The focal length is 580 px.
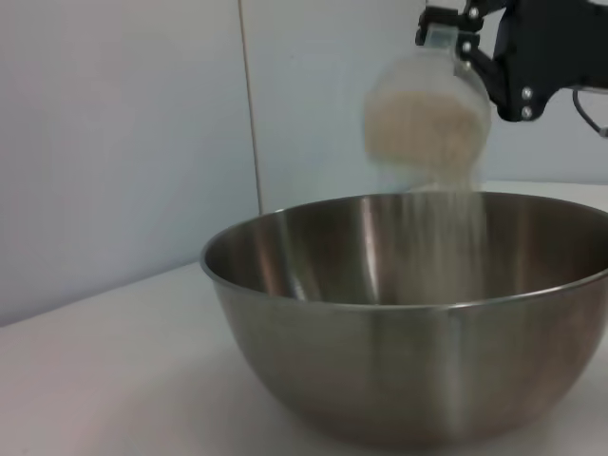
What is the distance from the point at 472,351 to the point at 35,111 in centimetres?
42.7

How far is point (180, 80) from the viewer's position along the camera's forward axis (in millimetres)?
599

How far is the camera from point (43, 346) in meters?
0.437

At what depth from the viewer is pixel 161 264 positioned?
609 mm

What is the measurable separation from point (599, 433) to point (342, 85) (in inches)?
23.72

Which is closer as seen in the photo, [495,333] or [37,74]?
[495,333]

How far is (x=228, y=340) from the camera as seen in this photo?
41.6 centimetres

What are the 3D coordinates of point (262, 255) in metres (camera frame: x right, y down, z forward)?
(-0.022, 0.016, 0.371)

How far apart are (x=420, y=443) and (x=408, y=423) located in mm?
18

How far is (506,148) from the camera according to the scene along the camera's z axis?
2.965ft

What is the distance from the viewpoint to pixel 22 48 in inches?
19.02

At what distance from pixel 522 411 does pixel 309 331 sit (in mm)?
97

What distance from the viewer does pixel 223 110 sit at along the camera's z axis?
2.118ft

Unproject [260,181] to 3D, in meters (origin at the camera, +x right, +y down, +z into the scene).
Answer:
(-0.045, -0.059, 0.700)

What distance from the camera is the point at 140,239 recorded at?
58.5 cm

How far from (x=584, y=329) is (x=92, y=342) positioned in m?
0.338

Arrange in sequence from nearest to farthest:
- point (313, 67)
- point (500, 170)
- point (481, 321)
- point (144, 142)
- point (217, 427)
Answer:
1. point (481, 321)
2. point (217, 427)
3. point (144, 142)
4. point (313, 67)
5. point (500, 170)

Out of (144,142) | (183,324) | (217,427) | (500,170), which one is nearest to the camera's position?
(217,427)

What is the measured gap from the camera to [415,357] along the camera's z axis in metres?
0.219

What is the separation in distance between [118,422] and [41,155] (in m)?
0.278

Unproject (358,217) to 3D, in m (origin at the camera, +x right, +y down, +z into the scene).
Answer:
(0.044, -0.010, 0.413)

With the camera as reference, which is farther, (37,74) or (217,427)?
(37,74)

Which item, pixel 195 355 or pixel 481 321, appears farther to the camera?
pixel 195 355
